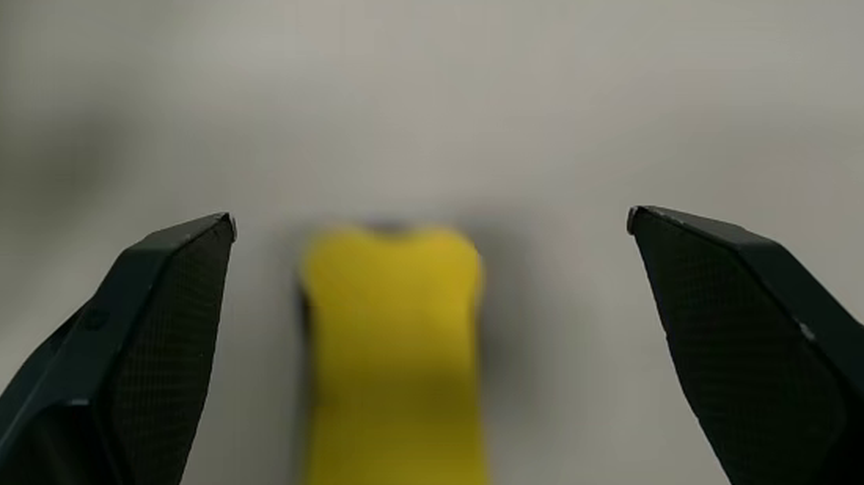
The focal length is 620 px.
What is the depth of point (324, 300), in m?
0.131
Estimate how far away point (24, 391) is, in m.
0.060
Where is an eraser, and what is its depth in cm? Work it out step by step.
Location: (393, 375)
Edge pixels: (307, 391), (478, 391)
Apparent span = 478 − 307 = 171 px
Real span ≈ 3.4 cm
Depth = focal length × real span ÷ apparent span = 620 × 3.4 ÷ 171 = 12.3 cm
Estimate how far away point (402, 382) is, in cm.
12.3
